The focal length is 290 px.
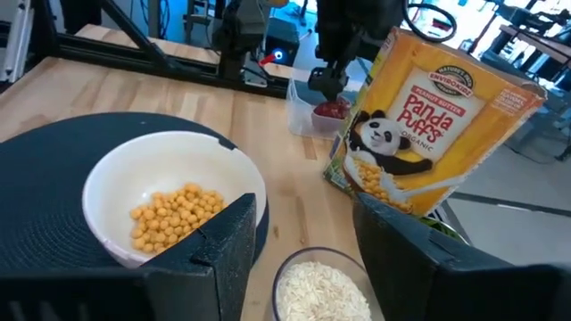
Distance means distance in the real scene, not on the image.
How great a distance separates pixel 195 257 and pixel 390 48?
37.5cm

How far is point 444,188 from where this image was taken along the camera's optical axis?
0.402 m

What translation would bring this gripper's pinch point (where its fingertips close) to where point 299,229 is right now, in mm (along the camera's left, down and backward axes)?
(-11, 84, -319)

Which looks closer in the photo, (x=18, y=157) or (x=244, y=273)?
(x=244, y=273)

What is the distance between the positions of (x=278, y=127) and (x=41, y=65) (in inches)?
18.69

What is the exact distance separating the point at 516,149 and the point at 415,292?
3.671m

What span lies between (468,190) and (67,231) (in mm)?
2431

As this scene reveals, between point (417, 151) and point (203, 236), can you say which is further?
point (417, 151)

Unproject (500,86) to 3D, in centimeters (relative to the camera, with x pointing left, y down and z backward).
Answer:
(-23.6, -8.0, -31.5)

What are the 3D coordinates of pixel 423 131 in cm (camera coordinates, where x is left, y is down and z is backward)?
(-18.4, -3.8, -38.5)

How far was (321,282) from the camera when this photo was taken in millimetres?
227

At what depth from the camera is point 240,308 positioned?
82 millimetres

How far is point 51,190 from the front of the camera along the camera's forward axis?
1.206 feet

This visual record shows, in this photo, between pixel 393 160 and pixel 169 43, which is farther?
pixel 169 43

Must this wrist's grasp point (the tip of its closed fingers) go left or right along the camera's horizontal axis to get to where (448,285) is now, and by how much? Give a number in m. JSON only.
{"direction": "right", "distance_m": 0.021}

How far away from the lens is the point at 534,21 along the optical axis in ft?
11.339

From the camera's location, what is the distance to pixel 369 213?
0.290 ft

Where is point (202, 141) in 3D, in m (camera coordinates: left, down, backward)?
(0.107, -0.024, -0.382)

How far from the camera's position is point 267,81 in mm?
700

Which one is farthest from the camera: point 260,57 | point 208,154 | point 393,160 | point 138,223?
point 260,57

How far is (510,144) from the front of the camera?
292.3 centimetres

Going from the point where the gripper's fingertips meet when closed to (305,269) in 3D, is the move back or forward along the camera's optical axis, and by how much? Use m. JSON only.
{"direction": "forward", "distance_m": 0.121}

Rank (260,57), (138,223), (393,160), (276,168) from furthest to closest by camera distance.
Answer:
(260,57)
(276,168)
(393,160)
(138,223)

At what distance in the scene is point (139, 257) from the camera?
24.5 cm

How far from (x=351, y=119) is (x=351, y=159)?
64 mm

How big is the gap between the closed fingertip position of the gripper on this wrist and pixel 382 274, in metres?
0.034

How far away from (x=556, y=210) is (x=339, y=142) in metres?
2.728
